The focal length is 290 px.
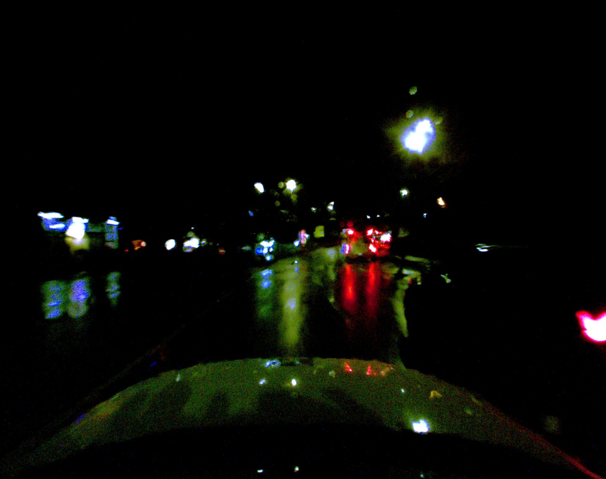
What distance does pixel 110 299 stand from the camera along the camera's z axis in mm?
8096

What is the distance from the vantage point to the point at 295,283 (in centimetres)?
1150

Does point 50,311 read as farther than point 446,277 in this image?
Yes

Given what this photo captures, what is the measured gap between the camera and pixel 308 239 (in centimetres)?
7718

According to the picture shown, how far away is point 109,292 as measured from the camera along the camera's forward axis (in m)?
9.54

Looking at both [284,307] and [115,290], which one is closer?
[284,307]

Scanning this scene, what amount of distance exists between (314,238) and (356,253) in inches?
1932

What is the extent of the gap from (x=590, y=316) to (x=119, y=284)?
511 inches

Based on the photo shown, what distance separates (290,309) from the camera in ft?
22.8

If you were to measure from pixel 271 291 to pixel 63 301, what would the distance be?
589 centimetres

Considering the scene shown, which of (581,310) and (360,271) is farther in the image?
(360,271)

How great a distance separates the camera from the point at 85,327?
17.2 ft

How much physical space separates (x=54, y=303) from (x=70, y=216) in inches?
1740

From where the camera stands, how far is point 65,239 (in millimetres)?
34877

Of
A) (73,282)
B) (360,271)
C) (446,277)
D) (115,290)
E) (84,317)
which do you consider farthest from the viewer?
(360,271)

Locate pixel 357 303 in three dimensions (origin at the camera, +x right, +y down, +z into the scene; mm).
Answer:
(1439, 1675, 7744)

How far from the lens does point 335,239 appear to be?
7667cm

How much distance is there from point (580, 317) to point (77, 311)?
27.8 feet

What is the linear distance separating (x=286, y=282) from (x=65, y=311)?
23.5 feet

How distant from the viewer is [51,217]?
3138cm

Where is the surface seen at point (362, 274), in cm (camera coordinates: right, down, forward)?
(569, 334, 2826)

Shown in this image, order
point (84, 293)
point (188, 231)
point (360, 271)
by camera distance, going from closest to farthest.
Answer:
point (84, 293), point (360, 271), point (188, 231)

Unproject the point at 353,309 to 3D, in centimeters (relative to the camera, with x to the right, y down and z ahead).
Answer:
(122, 167, 711)
